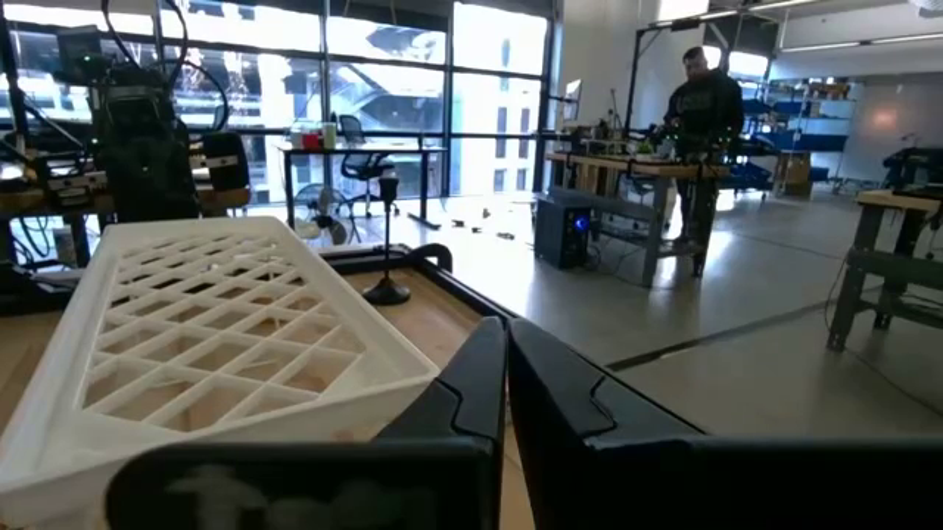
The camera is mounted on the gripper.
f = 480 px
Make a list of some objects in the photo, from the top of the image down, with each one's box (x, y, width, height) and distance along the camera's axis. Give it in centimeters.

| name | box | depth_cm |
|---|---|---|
| computer monitor | [561, 80, 21, 42] | 448.4 |
| red box | [302, 134, 21, 16] | 435.5 |
| wooden workbench | [545, 153, 184, 134] | 403.7 |
| cardboard box | [774, 153, 38, 31] | 505.2 |
| black stand | [362, 177, 49, 129] | 67.4 |
| wooden workbench | [827, 190, 116, 162] | 224.2 |
| black computer tower | [535, 196, 56, 73] | 377.3 |
| wooden workbench | [0, 269, 533, 261] | 61.8 |

